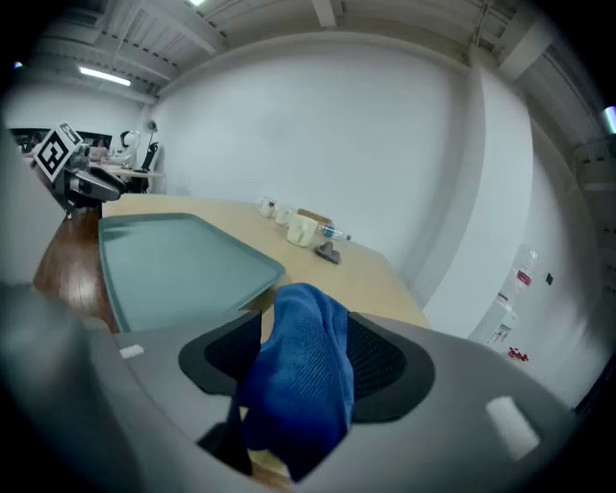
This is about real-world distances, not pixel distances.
Any idea how far the spot at pixel (408, 269) is from the spot at pixel (187, 293)? 102.4 cm
Does the spot at pixel (187, 293) appear closer to the camera than the spot at pixel (198, 180) in this picture? Yes
Can you estimate how far the spot at pixel (198, 180) is from the spot at pixel (292, 195)? 120.2 cm
Please report the distance between the lens and the spot at pixel (408, 269). 79.3 cm
Checking: how far is the spot at pixel (269, 289) from the spot at pixel (239, 162)? 131.3 cm
Depth of the spot at pixel (292, 195) minus depth of the spot at pixel (269, 289)? 81.5 cm
